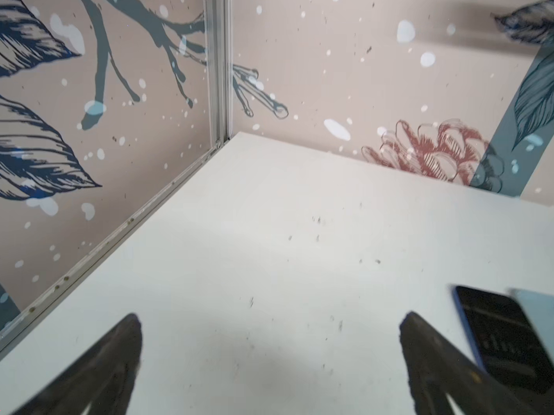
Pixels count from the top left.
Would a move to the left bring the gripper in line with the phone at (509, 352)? No
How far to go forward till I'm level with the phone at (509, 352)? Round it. 10 centimetres more.
